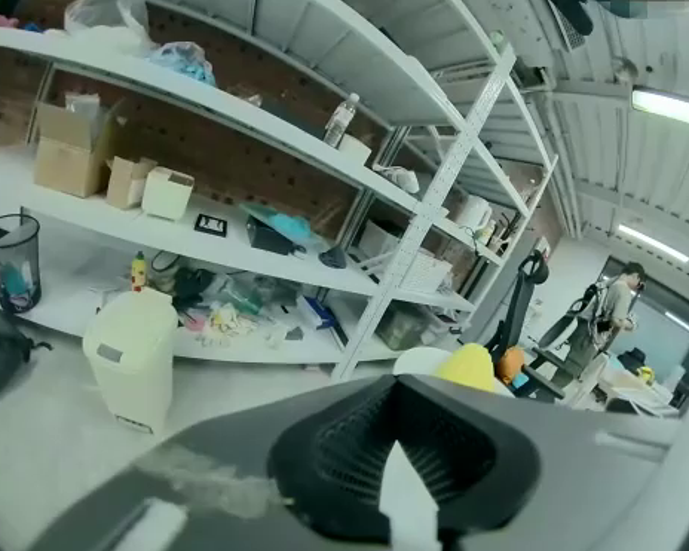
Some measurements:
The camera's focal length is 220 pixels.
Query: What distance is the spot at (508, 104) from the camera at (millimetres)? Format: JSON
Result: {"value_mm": 850}
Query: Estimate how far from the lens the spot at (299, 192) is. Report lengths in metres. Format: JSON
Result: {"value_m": 1.292}
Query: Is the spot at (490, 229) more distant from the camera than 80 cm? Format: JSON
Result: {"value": true}
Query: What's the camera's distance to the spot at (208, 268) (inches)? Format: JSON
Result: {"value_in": 46.2}
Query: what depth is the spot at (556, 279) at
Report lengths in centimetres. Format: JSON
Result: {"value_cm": 341.8}
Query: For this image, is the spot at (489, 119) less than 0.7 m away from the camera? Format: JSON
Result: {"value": false}
